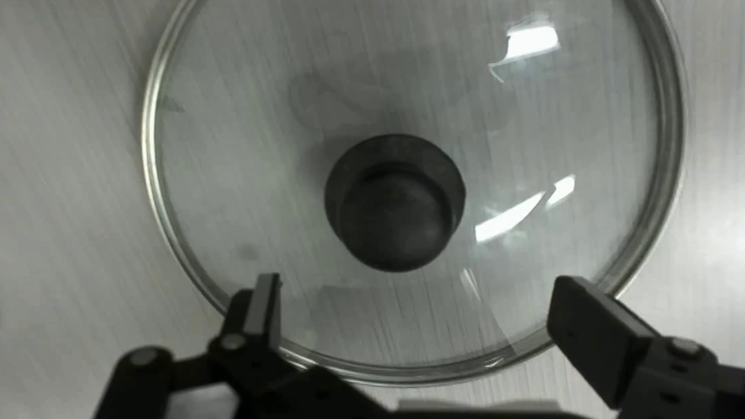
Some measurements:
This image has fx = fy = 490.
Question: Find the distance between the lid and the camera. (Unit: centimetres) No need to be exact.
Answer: 21 cm.

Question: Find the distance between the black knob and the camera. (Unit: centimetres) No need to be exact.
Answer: 20 cm.

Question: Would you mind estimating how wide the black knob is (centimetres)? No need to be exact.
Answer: 6 cm.

